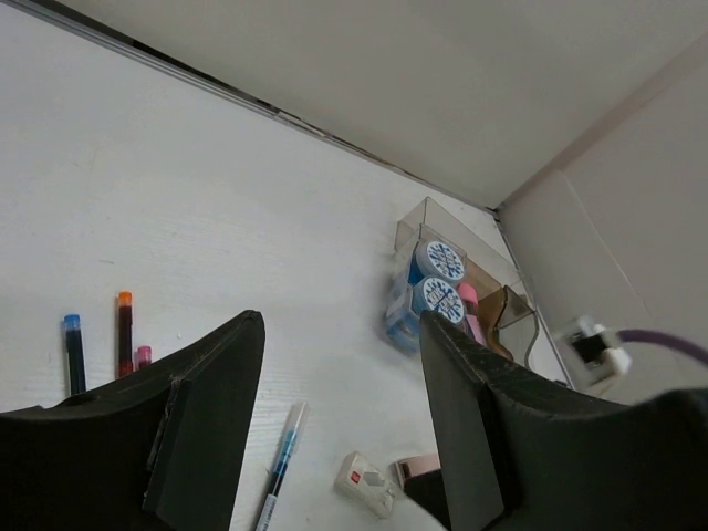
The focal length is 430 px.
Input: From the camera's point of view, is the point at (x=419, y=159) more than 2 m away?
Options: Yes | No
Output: No
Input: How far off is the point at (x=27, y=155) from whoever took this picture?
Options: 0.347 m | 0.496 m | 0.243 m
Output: 0.347 m
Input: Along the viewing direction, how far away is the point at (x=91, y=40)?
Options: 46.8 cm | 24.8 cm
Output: 46.8 cm
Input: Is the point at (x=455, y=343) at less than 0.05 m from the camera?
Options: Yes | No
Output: No
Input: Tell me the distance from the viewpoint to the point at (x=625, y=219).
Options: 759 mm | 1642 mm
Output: 759 mm
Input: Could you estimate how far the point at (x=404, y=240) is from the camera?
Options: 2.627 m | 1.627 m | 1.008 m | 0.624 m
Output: 0.624 m
